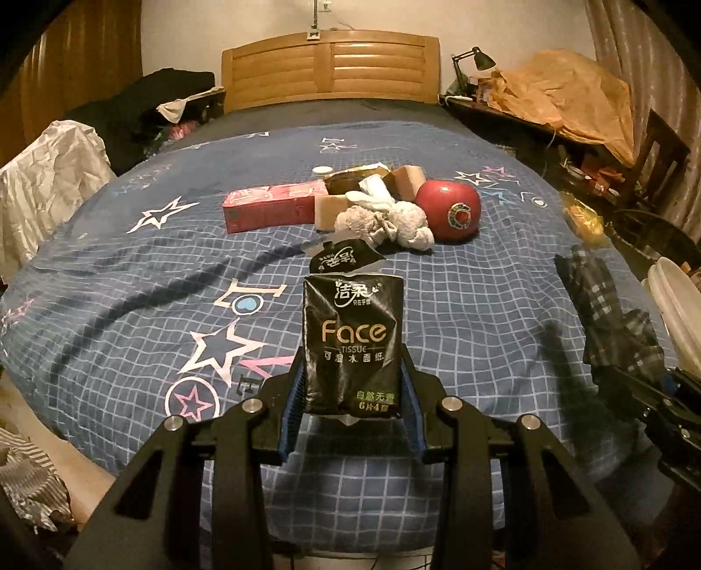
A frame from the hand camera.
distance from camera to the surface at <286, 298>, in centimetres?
Approximately 23.1cm

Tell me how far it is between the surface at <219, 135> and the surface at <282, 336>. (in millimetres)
Approximately 1129mm

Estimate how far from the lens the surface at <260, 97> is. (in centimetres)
Approximately 144.3cm

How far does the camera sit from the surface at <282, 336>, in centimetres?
Approximately 19.4cm

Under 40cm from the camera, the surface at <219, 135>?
No

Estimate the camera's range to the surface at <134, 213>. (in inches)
Approximately 15.6in

